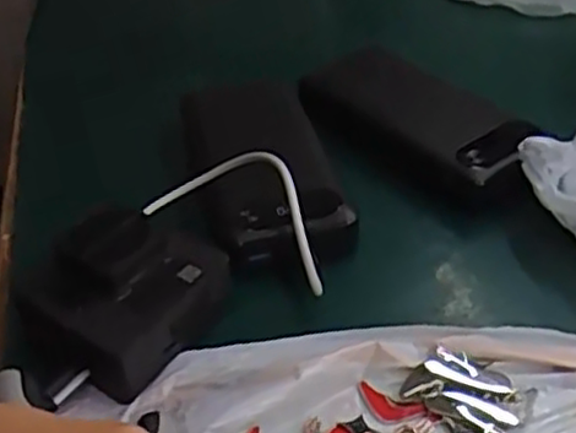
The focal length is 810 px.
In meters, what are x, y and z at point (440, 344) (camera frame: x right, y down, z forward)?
(0.069, 0.058, 0.370)

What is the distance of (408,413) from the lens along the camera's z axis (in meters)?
0.345

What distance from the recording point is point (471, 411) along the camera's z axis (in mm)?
343

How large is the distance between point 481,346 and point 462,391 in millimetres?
29

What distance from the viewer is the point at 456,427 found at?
340mm

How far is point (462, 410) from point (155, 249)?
0.153 meters

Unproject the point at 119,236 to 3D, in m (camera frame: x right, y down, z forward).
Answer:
(-0.076, 0.009, 0.364)

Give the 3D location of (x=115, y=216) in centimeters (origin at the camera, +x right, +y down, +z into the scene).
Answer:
(-8.1, 0.0, 37.9)

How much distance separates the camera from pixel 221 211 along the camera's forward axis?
0.414 metres

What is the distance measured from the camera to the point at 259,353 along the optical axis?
1.227 ft

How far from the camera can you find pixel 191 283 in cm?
36.8

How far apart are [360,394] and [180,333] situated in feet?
0.277

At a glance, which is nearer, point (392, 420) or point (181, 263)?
point (392, 420)

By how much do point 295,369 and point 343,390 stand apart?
0.025m

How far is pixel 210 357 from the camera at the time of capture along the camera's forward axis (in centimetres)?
37.5

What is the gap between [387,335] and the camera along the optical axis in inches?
14.69

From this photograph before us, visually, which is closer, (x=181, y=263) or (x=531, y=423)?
(x=531, y=423)

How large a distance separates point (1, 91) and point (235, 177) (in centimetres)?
93.9

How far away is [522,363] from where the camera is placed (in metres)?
0.361

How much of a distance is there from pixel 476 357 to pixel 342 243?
90 millimetres
